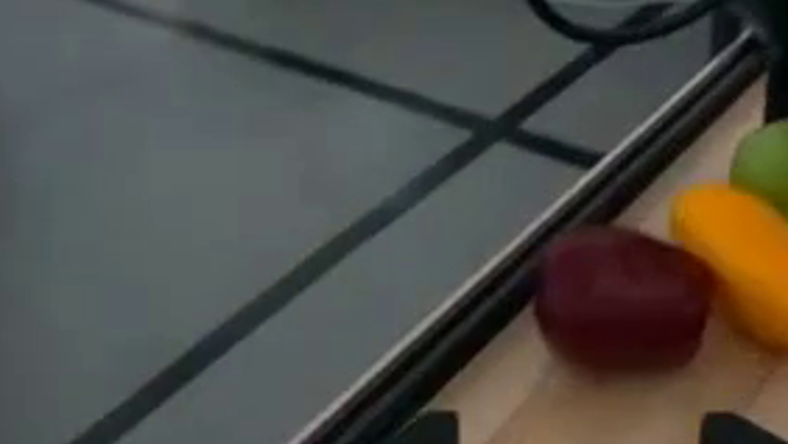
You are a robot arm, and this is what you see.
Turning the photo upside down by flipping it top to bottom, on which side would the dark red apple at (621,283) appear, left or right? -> Right
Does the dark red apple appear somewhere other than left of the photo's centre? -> Yes
